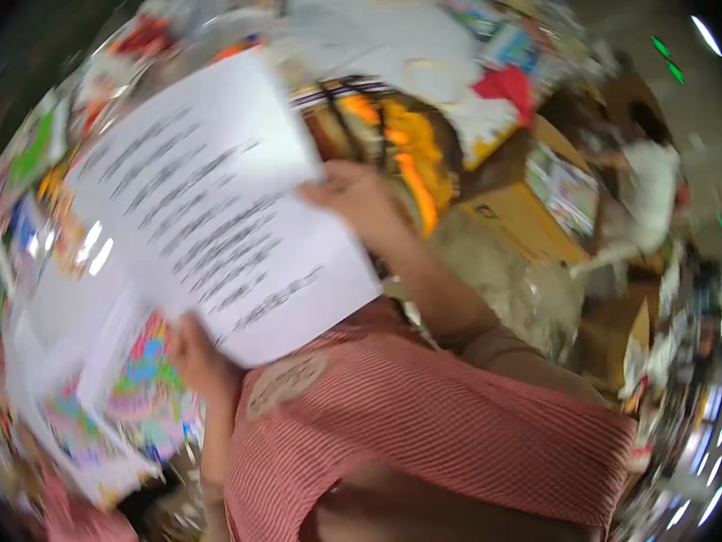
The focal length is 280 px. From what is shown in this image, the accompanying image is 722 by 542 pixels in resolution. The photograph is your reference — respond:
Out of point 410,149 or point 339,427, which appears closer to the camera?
point 339,427

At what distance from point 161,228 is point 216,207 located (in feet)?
0.187

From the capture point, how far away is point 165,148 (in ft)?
0.558

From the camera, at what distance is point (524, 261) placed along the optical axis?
1594 millimetres

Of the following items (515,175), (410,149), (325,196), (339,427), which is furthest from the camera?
(515,175)

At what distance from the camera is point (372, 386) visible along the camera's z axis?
212 millimetres

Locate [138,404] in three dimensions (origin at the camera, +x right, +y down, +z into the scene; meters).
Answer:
(-0.583, 0.348, 0.488)

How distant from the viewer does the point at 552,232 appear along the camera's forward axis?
1.367 m

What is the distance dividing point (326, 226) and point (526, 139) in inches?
54.55

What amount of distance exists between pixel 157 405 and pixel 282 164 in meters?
0.675

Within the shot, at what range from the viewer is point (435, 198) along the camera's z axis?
65.0 centimetres

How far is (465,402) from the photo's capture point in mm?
177

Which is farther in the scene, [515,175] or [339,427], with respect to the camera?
[515,175]

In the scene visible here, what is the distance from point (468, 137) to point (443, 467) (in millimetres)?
770

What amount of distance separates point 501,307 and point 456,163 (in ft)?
4.333

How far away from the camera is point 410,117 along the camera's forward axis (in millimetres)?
559

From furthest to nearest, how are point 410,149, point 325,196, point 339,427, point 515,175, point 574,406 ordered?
point 515,175, point 410,149, point 325,196, point 339,427, point 574,406

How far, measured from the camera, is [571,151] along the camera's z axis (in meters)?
1.309

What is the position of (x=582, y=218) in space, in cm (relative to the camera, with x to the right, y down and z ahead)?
(128.6, -30.7, 121.1)

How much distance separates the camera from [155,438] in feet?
1.599

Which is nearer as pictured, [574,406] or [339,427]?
[574,406]

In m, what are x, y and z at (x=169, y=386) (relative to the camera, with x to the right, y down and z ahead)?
(-0.458, 0.275, 0.507)

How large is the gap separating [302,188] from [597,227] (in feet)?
6.006
